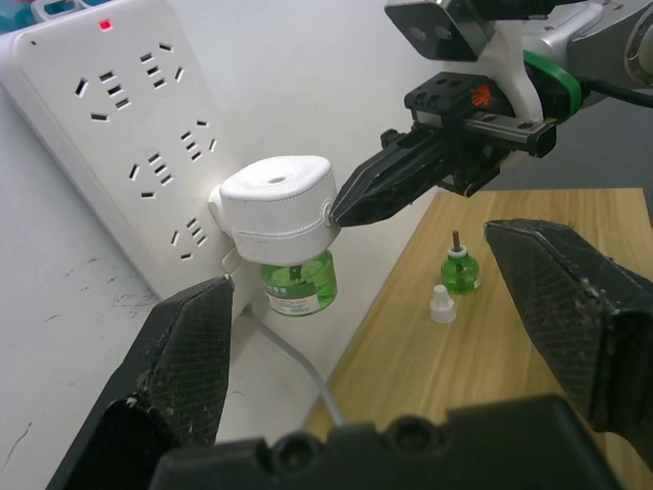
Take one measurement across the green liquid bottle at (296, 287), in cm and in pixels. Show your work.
Actual size ~ 3.8 cm
Opposite edges: (267, 294), (335, 278)
Apparent size = sqrt((335 - 267)**2 + (294 - 278)**2) = 70 px
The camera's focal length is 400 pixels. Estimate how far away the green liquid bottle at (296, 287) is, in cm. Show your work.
Depth = focal length * actual size / apparent size = 400 * 3.8 / 70 = 21.7 cm
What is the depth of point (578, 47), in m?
0.23
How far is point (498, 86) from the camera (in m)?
0.21
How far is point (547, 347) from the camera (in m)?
0.08
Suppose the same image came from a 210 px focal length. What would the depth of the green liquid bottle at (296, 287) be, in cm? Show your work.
Depth = focal length * actual size / apparent size = 210 * 3.8 / 70 = 11.4 cm
